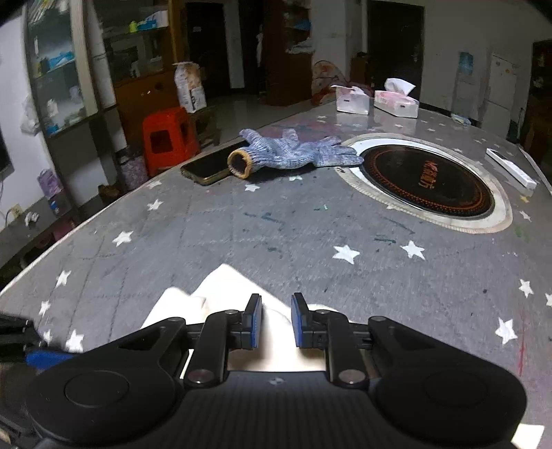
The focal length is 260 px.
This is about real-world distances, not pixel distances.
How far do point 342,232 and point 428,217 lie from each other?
0.12 meters

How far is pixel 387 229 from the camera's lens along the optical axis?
9.58 inches

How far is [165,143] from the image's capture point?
5.546 ft

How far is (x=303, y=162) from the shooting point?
322mm

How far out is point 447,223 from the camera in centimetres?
24.9

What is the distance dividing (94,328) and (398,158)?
0.48 meters

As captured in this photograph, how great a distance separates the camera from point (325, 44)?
10.267ft

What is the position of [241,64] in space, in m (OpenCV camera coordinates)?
(-0.620, -3.121, 3.802)

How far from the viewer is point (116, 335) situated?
0.534 feet

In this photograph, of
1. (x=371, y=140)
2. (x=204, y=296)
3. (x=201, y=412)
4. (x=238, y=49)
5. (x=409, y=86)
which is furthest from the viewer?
(x=238, y=49)

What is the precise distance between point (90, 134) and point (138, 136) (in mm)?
416

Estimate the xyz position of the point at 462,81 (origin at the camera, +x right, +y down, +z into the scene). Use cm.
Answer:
(311.8, -262.1, 279.2)

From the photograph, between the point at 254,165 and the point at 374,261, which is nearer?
the point at 374,261

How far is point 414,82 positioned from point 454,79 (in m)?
0.77

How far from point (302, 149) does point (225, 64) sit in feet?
15.50

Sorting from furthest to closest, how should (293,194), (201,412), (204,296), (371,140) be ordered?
(371,140), (293,194), (204,296), (201,412)

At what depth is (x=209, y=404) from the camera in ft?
0.15

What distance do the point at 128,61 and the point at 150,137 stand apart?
0.80 m

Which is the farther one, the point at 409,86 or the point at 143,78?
the point at 143,78

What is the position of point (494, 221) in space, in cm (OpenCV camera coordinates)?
(29.0, -2.3, 24.7)

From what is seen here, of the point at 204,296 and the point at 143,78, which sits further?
the point at 143,78

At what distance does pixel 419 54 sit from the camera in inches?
118.70

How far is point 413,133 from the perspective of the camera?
49.9cm
